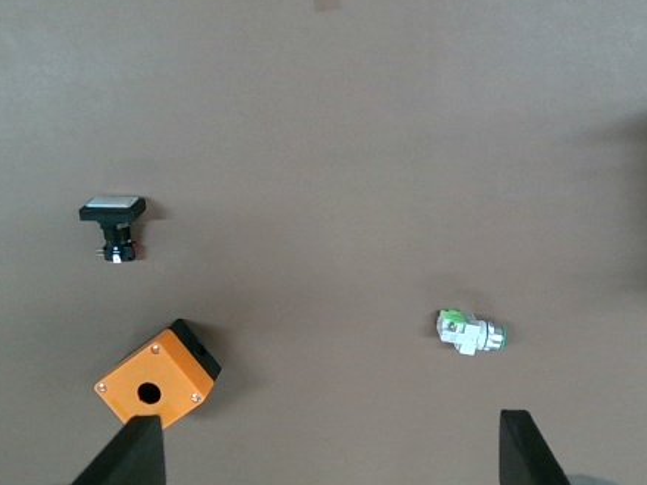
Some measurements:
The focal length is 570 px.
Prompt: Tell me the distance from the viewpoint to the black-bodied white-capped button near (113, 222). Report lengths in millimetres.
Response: Approximately 543 millimetres.

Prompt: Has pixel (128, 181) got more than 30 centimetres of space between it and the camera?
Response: Yes.

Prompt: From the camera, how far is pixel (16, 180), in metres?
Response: I'd estimate 0.573 metres.

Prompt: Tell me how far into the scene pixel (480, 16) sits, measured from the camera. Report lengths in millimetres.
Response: About 500 millimetres from the camera.

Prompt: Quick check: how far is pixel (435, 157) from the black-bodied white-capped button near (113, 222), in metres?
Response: Just about 0.306 metres.

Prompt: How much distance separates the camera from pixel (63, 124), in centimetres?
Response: Estimated at 55.6 centimetres.

